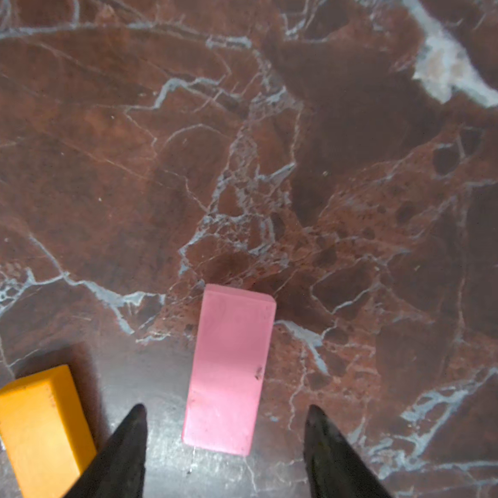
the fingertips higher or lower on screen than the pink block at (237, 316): lower
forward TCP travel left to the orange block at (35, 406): 0.8 inches
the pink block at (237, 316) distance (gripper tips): 1.3 inches
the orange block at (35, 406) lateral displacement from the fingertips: 3.0 inches left
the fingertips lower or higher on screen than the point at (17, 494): higher
